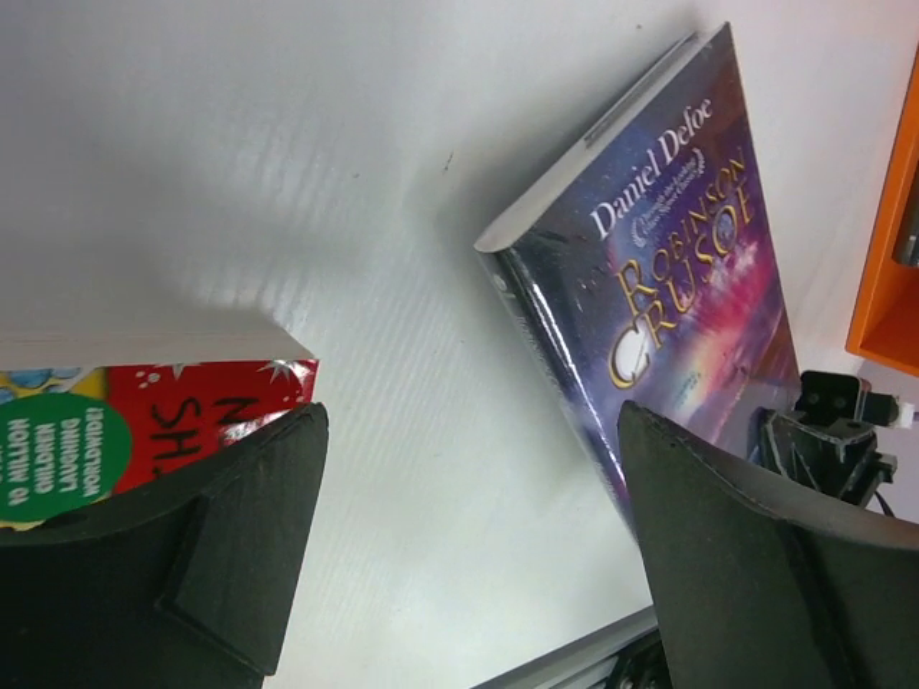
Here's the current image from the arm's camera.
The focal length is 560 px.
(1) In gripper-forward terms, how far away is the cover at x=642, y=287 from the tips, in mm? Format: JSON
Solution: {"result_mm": 68}
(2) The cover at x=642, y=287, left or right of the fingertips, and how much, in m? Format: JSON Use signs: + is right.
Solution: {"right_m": 0.063}
